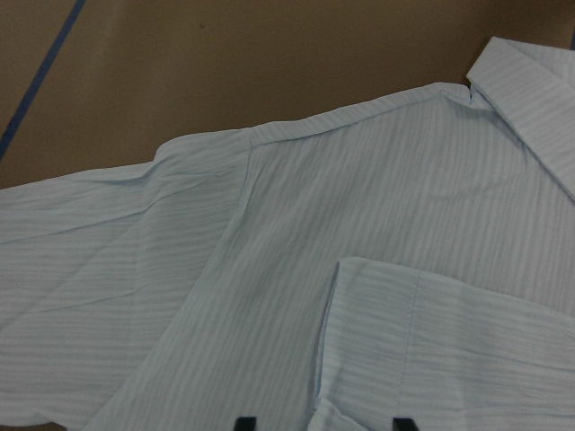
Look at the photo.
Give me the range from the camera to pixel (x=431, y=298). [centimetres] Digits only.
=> 24.4
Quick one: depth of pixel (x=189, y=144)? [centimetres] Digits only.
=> 30.1
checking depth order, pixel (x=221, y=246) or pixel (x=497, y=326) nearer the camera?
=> pixel (x=497, y=326)
